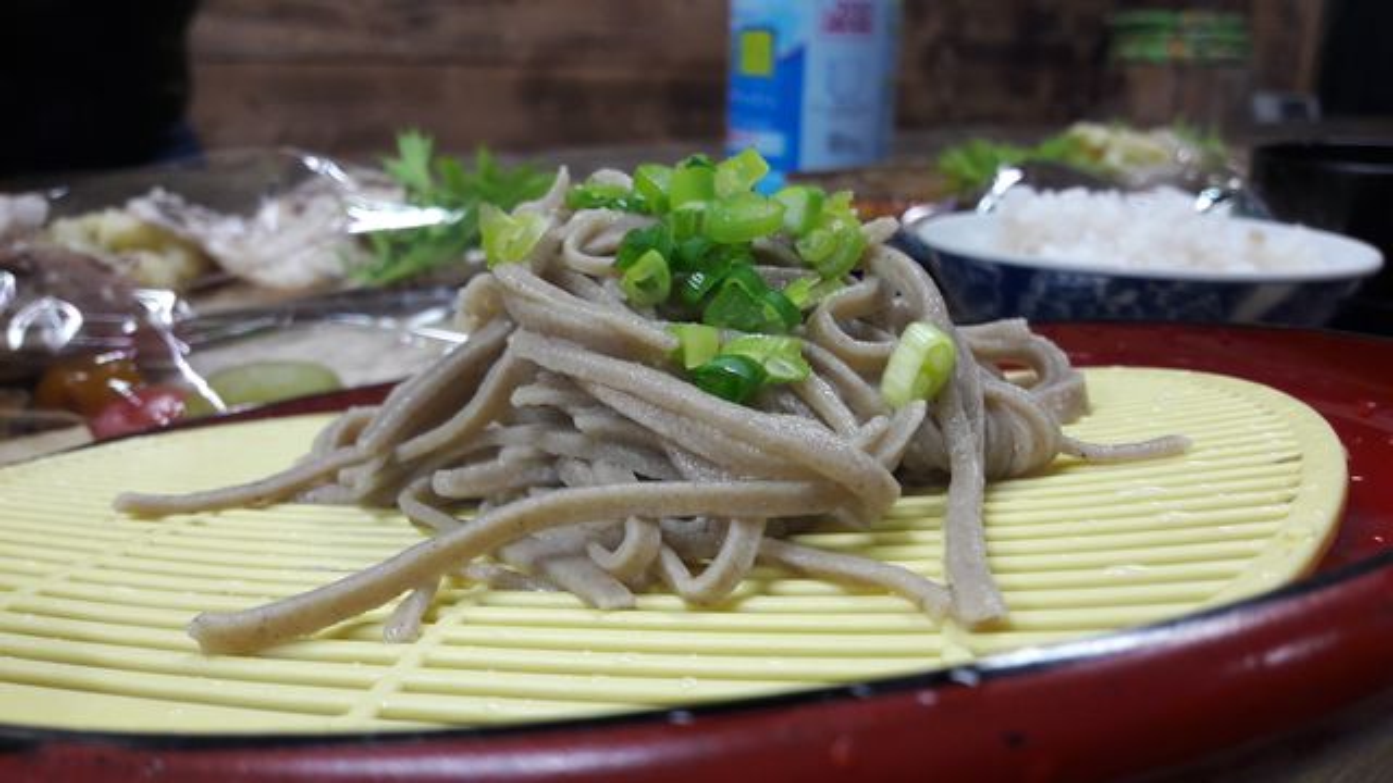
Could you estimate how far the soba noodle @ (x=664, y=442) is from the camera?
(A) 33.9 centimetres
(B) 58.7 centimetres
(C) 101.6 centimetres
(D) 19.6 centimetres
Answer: (A) 33.9 centimetres
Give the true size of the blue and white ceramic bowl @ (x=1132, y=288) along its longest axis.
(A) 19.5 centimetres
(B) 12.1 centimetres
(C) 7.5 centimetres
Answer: (B) 12.1 centimetres
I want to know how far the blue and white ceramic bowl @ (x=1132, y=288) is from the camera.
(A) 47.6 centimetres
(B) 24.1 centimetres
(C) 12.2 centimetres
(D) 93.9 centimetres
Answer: (A) 47.6 centimetres
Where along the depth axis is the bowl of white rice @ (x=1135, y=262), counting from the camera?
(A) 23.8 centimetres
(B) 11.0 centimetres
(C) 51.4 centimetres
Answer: (C) 51.4 centimetres
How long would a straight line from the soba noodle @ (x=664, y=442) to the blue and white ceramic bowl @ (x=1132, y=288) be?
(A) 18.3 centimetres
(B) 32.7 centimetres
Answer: (A) 18.3 centimetres
